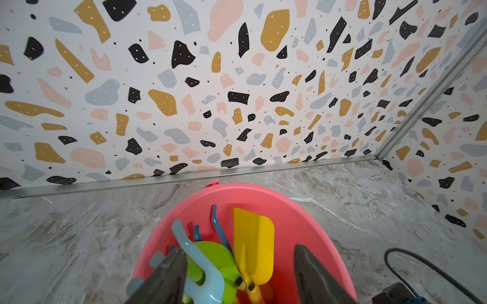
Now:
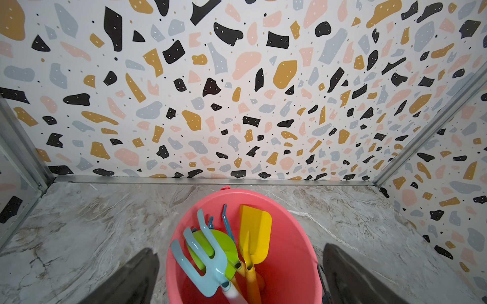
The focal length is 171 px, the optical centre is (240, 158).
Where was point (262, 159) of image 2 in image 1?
[255, 143]
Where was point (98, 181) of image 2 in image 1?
[55, 192]
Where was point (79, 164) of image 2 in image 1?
[25, 173]
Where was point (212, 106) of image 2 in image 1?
[187, 80]
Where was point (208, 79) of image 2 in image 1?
[176, 42]
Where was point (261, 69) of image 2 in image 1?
[244, 24]
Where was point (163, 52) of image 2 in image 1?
[104, 3]
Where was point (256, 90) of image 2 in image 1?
[240, 55]
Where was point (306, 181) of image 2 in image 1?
[305, 162]
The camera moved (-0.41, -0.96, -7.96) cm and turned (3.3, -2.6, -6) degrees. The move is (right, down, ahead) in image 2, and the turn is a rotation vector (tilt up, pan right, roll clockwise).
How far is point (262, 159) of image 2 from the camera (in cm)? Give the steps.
Same point in image 1: (255, 143)
Lens distortion: small
Without the rotation = (255, 143) rotated by (-3.3, 2.6, 6) degrees = (264, 155)
Parallax in y = 155 - 159 = -4 px, too small to triangulate
Depth ≈ 56.6 cm
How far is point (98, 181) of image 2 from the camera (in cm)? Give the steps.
Same point in image 1: (55, 192)
Lens distortion: small
Without the rotation = (55, 192) rotated by (-3.3, 2.6, 6) degrees = (67, 182)
Parallax in x = 67 - 98 = -31 px
Pixels from centre = 67 - 240 = -173 px
Depth = (focal length × move right - pixels from centre × move ahead) / parallax = (171 × (-0.41) - (-173) × (-7.96)) / (-31) = (-70.11 - 1377.08) / (-31) = -1447.19 / (-31) = 46.7 cm
